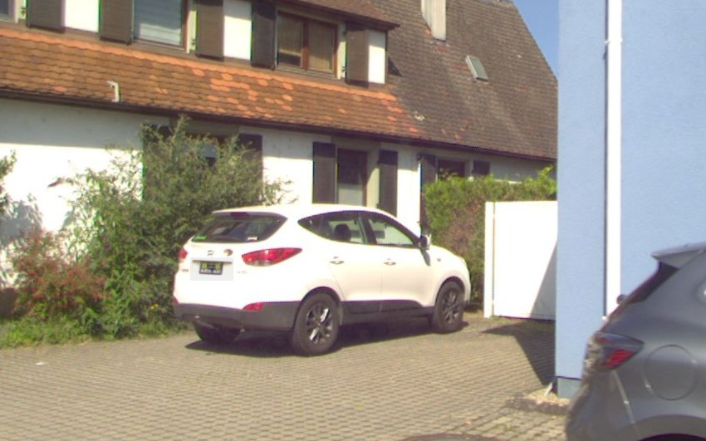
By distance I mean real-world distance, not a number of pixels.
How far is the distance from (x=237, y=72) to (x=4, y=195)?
14.8 ft

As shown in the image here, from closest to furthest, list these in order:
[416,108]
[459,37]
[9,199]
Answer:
1. [9,199]
2. [416,108]
3. [459,37]

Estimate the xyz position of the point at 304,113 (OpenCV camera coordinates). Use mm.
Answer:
(-840, -1821, 14482)

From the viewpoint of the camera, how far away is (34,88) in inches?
447

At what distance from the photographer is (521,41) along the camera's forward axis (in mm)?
22134

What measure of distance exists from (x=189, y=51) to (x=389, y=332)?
19.9 feet

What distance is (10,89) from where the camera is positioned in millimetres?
11057

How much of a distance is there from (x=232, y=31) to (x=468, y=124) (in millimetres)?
5867

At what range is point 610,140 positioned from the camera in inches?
245

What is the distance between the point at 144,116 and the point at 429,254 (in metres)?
4.99

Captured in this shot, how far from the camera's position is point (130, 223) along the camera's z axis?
10.8m

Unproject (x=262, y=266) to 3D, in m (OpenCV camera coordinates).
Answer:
(-0.95, 0.46, 8.76)

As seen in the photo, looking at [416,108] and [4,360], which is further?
[416,108]

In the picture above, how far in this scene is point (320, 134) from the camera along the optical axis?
14763 mm

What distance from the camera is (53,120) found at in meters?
11.8

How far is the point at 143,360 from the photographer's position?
350 inches

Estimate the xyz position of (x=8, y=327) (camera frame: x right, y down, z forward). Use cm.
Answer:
(-421, 126, 1036)

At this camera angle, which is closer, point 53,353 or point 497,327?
point 53,353

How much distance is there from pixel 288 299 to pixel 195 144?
310cm

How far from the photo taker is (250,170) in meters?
12.4

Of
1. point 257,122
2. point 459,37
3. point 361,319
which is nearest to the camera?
point 361,319

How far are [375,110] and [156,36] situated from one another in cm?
442
